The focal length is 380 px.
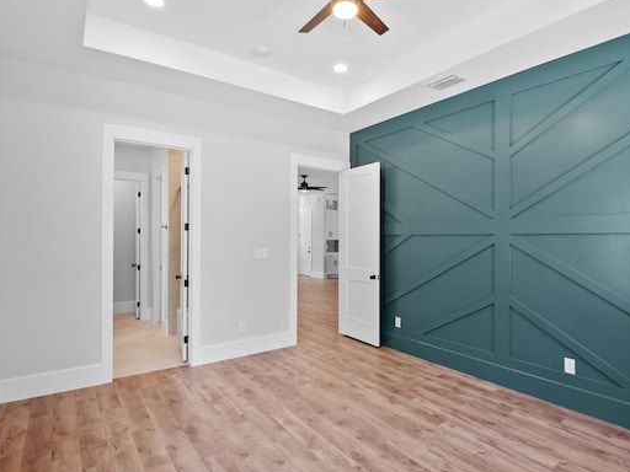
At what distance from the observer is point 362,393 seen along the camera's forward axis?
135 inches

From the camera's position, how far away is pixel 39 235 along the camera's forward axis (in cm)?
356

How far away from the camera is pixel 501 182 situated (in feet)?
11.8

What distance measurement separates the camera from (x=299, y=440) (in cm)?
267

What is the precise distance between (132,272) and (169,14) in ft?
16.9

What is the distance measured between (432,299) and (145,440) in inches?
122

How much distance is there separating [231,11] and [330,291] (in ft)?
24.5

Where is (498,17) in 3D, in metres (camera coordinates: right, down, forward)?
(1.54, -1.82, 3.04)

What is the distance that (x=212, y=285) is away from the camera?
4.41 metres

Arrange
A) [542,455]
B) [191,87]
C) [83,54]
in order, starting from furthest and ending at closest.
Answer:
1. [191,87]
2. [83,54]
3. [542,455]

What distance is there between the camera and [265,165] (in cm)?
478

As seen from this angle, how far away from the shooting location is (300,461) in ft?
7.92

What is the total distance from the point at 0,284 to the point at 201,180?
1.98 m

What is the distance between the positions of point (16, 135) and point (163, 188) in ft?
7.80

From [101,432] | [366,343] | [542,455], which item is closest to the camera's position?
[542,455]

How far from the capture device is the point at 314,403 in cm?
325

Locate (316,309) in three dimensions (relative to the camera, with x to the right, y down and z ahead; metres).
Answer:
(0.06, 1.46, 7.50)

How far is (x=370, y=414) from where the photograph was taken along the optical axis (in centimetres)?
302

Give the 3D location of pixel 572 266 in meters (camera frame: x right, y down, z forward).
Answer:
(2.20, 0.26, 3.05)

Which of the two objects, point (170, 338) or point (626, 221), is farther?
point (170, 338)

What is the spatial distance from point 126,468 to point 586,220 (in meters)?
3.79

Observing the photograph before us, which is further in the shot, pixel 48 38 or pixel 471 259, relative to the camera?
pixel 471 259

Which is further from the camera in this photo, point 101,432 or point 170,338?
point 170,338
